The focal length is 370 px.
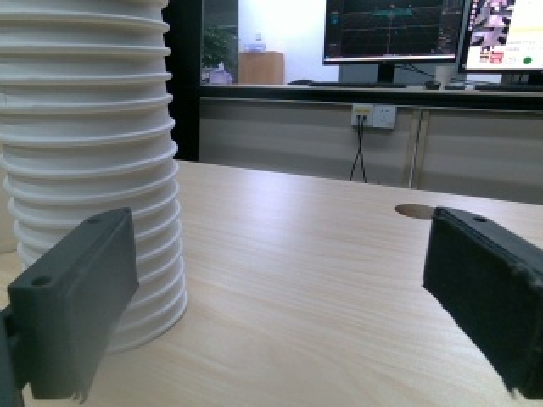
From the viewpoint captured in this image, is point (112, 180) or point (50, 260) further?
point (112, 180)

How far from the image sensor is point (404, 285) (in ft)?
0.840

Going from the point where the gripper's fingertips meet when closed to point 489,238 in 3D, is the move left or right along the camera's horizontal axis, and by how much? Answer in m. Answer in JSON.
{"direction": "right", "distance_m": 0.046}

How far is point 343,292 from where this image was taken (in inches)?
9.63

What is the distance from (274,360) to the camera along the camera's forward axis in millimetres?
185

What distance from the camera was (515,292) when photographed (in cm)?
7.5

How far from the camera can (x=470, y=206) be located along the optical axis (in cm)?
41.9

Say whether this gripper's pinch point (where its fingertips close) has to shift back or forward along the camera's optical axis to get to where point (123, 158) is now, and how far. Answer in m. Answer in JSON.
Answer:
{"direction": "forward", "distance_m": 0.047}

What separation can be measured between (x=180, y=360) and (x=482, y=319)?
0.469 feet

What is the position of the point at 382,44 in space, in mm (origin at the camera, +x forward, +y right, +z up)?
(1641, 484, 695)

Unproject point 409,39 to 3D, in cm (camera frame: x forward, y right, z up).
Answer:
(158.4, 57.9, 69.0)

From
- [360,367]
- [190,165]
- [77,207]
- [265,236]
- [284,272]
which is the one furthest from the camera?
[190,165]

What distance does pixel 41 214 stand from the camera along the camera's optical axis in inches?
6.22

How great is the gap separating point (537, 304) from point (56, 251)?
9.5 cm

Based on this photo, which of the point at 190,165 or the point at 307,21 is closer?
the point at 190,165

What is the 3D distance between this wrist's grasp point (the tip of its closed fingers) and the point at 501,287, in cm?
5.8

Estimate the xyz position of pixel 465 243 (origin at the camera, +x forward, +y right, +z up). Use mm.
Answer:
(88, 45, -9)

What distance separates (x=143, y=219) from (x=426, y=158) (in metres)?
1.459

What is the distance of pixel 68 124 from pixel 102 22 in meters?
0.042

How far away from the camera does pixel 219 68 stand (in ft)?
6.350

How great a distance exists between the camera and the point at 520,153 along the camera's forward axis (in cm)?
134.3

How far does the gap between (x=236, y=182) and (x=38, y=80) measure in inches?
14.23

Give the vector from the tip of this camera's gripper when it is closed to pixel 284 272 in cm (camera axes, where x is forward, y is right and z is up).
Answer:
(15.5, 0.7, -4.1)

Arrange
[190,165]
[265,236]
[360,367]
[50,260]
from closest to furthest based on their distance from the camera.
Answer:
[50,260] < [360,367] < [265,236] < [190,165]

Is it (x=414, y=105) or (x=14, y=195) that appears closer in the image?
(x=14, y=195)

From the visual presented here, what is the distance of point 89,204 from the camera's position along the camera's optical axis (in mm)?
155

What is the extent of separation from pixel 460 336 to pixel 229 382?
130 mm
